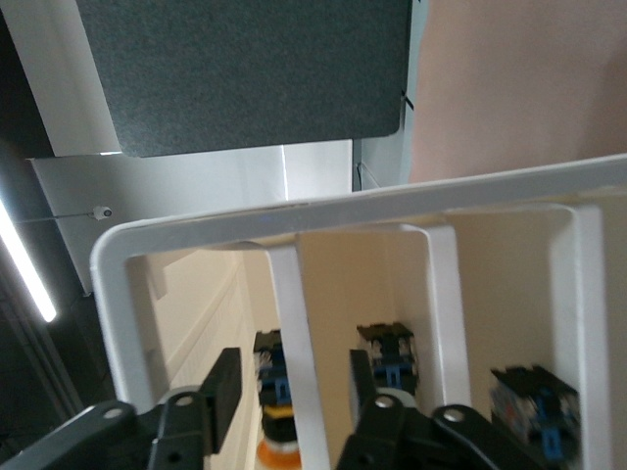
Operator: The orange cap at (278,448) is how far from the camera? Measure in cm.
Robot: 22.5 centimetres.
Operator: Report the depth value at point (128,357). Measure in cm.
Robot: 14.6 centimetres.
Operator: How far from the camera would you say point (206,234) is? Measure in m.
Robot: 0.144 metres.
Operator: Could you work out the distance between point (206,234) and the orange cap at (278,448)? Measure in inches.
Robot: 6.0 inches.
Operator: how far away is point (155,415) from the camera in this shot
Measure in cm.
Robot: 11.6 centimetres.
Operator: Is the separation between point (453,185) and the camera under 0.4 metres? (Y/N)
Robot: Y.
